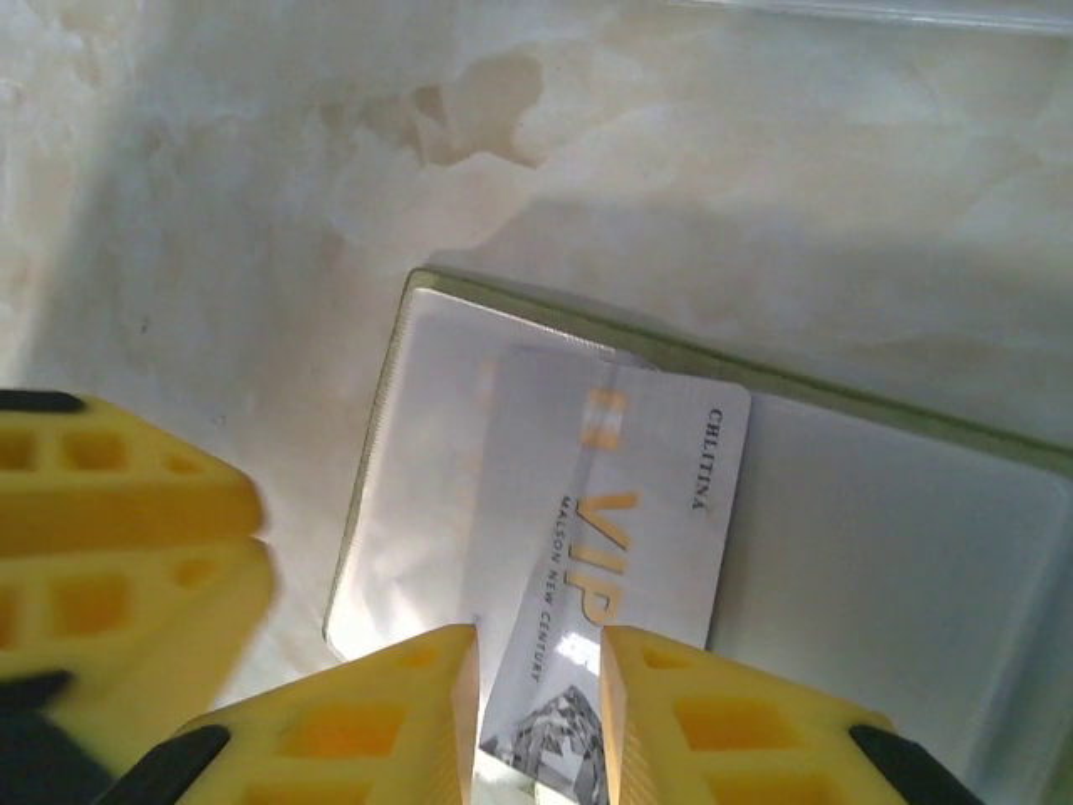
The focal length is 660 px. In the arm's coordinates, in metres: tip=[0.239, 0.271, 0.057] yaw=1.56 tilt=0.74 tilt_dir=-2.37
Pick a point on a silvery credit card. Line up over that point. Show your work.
Silvery credit card: at (606, 498)
Where the gripper would land: (642, 605)
Error right in the picture ≈ -0.007 m
Error up in the picture ≈ 0.020 m
Picture right, in the arm's axes = (cos(yaw), sin(yaw)) = (cos(1.56), sin(1.56)) = (0.011, 1.000)
Picture up, in the arm's axes = (-sin(yaw), cos(yaw)) = (-1.000, 0.011)
Move = error right × picture right + error up × picture up = -0.007 × (0.011, 1.000) + 0.020 × (-1.000, 0.011) = (-0.020, -0.007) m
New position = tip + move = (0.239, 0.271) + (-0.020, -0.007) = (0.219, 0.264) m
Length of the move = √((-0.020)² + (-0.007)²) = 0.021 m
Already lined up (within 0.02 m)? 0.021 ≥ 0.02, so no
